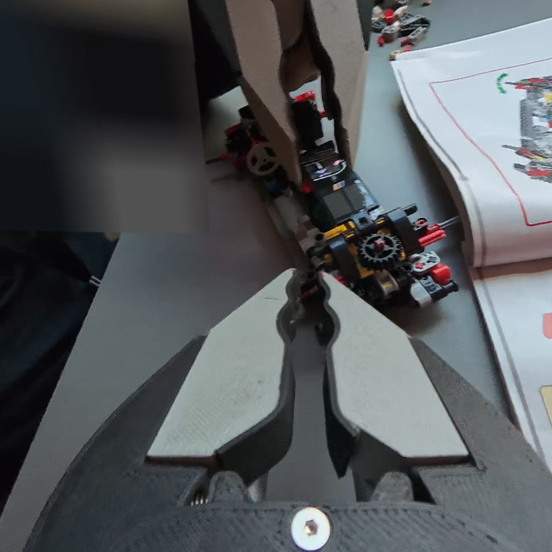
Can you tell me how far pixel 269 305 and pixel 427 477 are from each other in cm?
6.9

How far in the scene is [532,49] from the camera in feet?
0.893

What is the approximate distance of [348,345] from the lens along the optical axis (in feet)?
0.294

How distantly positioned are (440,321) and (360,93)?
137 millimetres

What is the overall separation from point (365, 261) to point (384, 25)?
0.350 metres

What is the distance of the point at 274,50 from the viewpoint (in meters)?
0.185

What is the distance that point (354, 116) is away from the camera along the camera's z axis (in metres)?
0.191

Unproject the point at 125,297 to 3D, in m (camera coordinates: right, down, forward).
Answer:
(-0.111, 0.018, 0.256)

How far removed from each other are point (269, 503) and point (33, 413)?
33.2 centimetres

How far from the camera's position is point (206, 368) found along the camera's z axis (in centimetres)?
8.5

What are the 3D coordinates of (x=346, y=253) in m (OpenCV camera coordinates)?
(0.036, -0.011, 0.161)

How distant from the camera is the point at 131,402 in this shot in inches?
3.00

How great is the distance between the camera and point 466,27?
33.2 cm

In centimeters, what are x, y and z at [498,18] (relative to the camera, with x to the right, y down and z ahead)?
(22.1, -25.2, 32.5)

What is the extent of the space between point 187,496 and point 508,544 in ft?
0.174

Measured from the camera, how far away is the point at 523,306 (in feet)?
0.521

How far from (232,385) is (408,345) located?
0.050m

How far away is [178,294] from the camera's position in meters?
0.242
